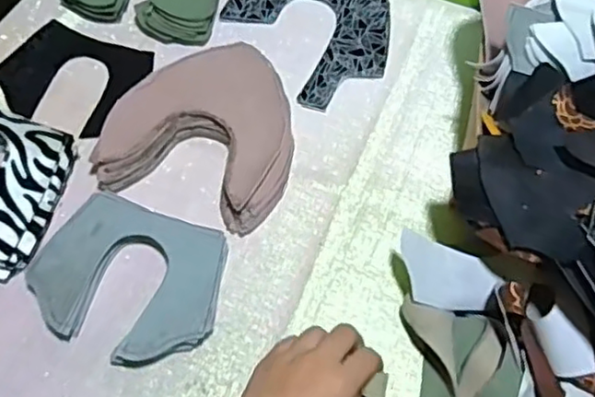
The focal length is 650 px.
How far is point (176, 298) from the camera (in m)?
0.532
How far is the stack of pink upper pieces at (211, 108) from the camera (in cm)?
63.2
